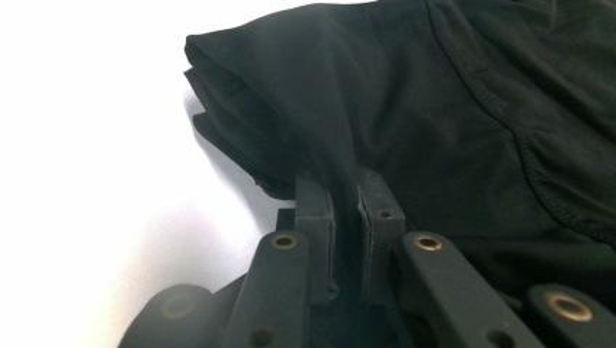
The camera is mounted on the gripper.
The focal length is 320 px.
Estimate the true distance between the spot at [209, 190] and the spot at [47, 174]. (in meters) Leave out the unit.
0.061
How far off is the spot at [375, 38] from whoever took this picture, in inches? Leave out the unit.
5.7
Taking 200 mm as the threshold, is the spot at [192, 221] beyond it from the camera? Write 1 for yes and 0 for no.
0
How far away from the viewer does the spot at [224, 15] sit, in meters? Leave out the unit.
0.175
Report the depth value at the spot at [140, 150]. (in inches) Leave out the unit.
5.1
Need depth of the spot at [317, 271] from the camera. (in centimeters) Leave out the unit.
7.6
